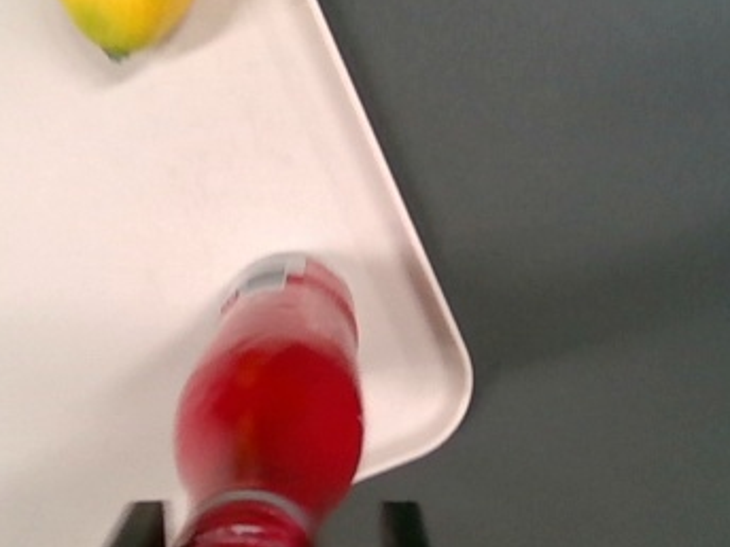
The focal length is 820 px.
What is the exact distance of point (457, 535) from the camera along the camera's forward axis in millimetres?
354

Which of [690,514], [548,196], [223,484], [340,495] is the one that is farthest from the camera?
[690,514]

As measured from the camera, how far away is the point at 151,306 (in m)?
0.325

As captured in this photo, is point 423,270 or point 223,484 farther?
point 423,270

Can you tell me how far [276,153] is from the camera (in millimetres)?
315

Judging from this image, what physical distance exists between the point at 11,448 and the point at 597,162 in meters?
0.266

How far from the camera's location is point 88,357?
329 mm

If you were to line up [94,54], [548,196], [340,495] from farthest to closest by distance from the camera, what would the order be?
[548,196]
[94,54]
[340,495]

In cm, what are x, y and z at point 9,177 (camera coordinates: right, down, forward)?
(-13.9, -3.8, 31.1)

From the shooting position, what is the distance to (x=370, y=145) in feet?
1.032

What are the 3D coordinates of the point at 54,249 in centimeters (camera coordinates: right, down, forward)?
(-12.4, -1.0, 31.8)

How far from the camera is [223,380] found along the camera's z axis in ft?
0.660

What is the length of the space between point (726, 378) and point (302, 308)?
192 mm

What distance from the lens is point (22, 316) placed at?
1.062 ft

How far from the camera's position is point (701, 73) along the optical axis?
1.037 ft

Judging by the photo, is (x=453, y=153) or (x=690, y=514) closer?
(x=453, y=153)

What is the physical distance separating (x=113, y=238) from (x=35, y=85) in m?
0.065

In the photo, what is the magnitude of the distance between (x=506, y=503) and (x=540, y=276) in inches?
3.91

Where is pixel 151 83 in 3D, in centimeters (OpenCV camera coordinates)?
(-8.1, -7.2, 30.7)

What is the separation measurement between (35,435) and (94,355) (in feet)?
0.147

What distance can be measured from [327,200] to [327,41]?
6.0 cm

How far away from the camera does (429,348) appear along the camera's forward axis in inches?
13.19

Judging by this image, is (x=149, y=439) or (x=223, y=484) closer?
(x=223, y=484)
